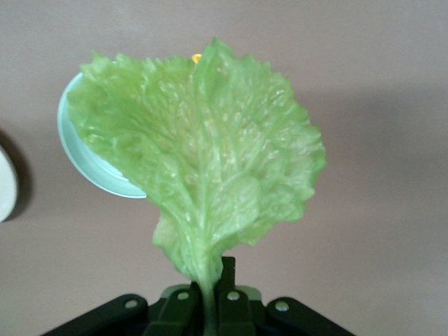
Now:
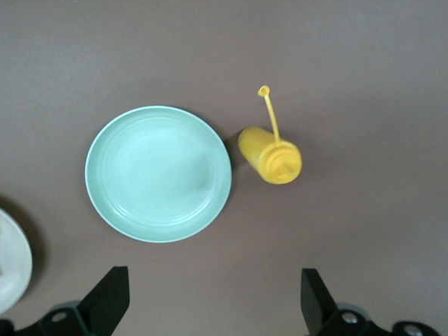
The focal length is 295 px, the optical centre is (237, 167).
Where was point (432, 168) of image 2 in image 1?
[440, 179]
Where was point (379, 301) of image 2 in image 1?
[348, 305]
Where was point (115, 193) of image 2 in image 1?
hidden
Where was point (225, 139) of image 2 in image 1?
hidden
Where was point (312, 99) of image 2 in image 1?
[299, 76]
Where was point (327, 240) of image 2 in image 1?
[297, 230]
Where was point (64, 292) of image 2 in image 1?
[46, 220]
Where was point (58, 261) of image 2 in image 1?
[41, 193]
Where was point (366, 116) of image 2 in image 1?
[363, 105]
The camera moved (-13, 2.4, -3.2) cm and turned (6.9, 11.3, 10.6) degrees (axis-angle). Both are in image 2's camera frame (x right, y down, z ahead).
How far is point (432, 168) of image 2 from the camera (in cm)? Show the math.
Match in image 1: (440, 179)
Lens distortion: small
Corrected for the turn = (440, 179) rotated by (-6.9, -11.3, -10.6) degrees = (367, 183)
Shift in x = 367 - 432 = -65 px
Pixels from centre = 367 - 237 = 130 px
Depth = (focal length · move right - pixels from centre · move ahead) / shift = (295 · (-13) - 130 · (-3.2)) / (-65) = (-3835 - (-416)) / (-65) = -3419 / (-65) = 52.6 cm
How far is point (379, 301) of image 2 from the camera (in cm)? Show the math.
Match in image 1: (348, 305)
Lens distortion: small
Corrected for the turn = (348, 305) rotated by (-6.9, -11.3, -10.6) degrees = (316, 323)
Shift in x = 316 - 379 = -63 px
Pixels from centre = 316 - 237 = 79 px
Depth = (focal length · move right - pixels from centre · move ahead) / shift = (295 · (-13) - 79 · (-3.2)) / (-63) = (-3835 - (-252.8)) / (-63) = -3582.2 / (-63) = 56.9 cm
